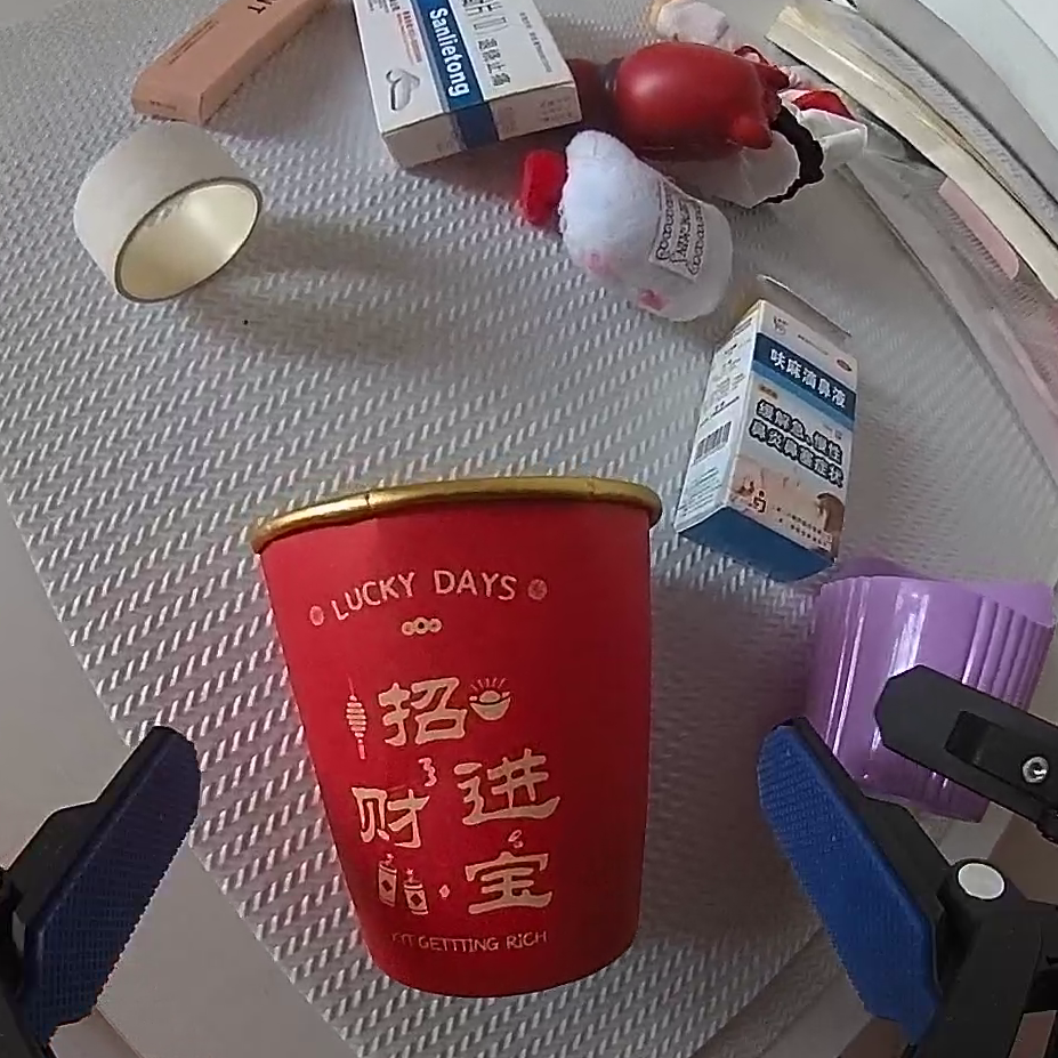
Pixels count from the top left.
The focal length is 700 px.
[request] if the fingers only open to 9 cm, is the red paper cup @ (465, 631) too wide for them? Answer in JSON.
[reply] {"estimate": false}
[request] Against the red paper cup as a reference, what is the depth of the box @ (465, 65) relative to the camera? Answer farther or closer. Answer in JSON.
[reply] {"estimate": "farther"}
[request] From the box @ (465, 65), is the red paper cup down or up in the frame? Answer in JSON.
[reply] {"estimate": "down"}
